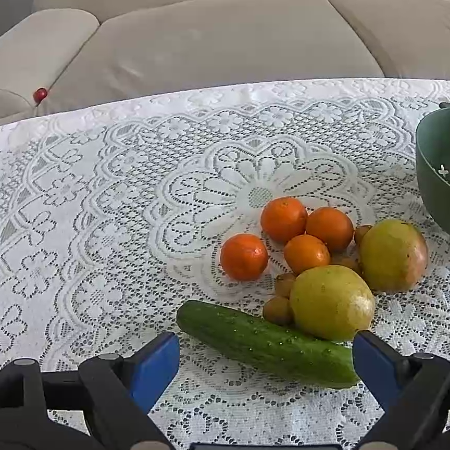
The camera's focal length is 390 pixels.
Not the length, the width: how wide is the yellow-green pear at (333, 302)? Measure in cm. 7.1 cm, roughly.
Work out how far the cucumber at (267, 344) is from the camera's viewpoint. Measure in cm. Depth: 29.3 cm.
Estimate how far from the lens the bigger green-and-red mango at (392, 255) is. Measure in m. That's 0.324 m.
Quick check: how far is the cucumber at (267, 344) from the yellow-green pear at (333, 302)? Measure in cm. ~6.0 cm
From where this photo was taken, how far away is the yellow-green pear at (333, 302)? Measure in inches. The depth is 11.7 in.
